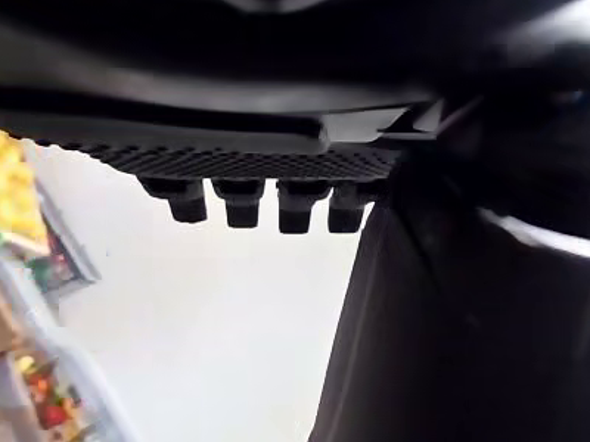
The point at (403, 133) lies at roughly 6 cm from the camera.
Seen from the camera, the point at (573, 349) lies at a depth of 5 cm.
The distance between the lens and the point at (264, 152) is 7 cm.
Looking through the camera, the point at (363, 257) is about 7 cm away.
